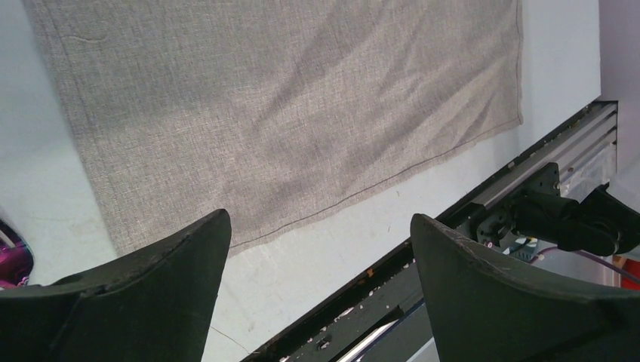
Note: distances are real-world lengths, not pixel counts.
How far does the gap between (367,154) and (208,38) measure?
17.3 centimetres

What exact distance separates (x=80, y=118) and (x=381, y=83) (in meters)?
0.246

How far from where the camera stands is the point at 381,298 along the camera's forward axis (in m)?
0.362

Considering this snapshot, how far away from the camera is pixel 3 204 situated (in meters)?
0.194

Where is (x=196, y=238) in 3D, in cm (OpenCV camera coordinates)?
(-4.3, 2.0, 11.2)

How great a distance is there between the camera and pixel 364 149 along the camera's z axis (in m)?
0.319

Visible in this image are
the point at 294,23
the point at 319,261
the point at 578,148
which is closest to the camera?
the point at 294,23

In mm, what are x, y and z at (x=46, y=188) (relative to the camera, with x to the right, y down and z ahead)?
(-173, 4, 202)

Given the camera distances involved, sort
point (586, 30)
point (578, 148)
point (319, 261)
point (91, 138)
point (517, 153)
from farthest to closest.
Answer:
point (578, 148), point (586, 30), point (517, 153), point (319, 261), point (91, 138)

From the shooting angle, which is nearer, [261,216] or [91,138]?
[91,138]

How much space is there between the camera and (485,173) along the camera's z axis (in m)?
0.422

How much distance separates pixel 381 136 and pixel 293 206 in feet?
0.378

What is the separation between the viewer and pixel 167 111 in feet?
0.750

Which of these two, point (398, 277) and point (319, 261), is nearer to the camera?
point (319, 261)

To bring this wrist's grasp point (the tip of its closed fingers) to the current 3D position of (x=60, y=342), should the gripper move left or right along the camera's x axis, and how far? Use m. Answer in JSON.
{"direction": "left", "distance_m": 0.045}

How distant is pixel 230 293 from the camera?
27.4 cm

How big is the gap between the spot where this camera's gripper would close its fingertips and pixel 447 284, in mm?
63

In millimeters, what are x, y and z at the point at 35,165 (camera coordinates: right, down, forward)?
(-176, -10, 198)

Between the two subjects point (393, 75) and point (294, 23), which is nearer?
point (294, 23)

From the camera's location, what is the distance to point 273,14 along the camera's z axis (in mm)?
254

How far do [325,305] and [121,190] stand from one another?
214 millimetres

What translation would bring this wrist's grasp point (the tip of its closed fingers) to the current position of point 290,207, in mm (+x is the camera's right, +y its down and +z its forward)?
(-26, 4, 139)

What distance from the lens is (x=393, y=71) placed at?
321 millimetres

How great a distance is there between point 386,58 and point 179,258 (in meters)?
0.279

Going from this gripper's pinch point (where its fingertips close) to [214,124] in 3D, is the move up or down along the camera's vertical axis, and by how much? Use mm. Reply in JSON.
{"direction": "up", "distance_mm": 62}

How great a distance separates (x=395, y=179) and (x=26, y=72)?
0.304 metres

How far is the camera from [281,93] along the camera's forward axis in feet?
0.879
